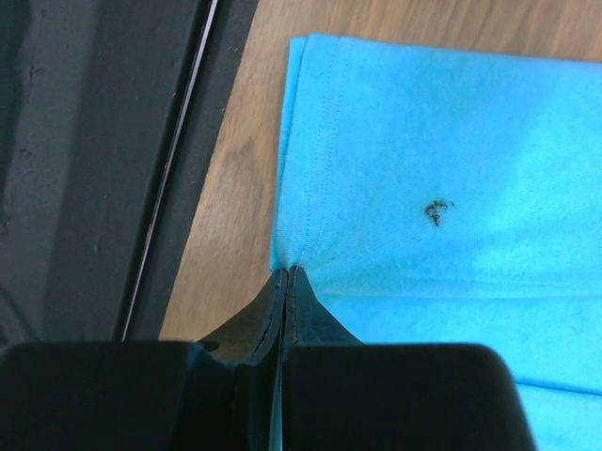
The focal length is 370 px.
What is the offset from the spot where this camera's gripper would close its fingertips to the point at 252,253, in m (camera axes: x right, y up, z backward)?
(-0.019, 0.007, -0.031)

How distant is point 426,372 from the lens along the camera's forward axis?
3.2 cm

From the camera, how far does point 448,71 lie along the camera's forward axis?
155 millimetres

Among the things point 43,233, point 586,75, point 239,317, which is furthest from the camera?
point 43,233

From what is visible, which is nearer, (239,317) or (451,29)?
(239,317)

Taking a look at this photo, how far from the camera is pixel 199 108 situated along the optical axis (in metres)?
0.168

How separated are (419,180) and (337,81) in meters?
0.056

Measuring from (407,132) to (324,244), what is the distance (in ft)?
0.200

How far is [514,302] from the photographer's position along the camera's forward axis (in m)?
0.176

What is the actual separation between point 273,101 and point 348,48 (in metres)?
0.039

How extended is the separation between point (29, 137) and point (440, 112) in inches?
7.29

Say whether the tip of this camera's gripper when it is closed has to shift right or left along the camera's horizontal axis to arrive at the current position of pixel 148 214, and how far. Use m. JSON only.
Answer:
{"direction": "left", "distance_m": 0.070}

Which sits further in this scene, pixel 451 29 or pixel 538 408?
pixel 538 408

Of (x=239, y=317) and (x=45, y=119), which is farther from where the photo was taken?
(x=45, y=119)

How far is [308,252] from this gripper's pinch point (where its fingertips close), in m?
0.023

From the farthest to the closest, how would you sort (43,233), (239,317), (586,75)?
(43,233) > (586,75) > (239,317)

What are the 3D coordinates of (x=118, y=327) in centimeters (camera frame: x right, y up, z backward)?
(-9.7, -5.2, -19.4)

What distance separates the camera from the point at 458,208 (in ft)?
0.545

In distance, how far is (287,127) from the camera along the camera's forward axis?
164mm

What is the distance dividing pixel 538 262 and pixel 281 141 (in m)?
0.130

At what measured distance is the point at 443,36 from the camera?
156 millimetres

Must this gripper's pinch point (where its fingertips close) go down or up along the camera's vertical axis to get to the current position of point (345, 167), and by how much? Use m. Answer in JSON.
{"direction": "up", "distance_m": 0.046}

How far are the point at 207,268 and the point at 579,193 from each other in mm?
175

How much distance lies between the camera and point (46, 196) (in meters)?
0.176

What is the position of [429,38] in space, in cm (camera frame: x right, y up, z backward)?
(5.4, 8.1, -15.6)

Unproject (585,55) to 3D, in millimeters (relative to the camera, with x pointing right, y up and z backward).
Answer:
(119, 73, -155)

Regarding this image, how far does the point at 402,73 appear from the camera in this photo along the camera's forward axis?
0.156 m
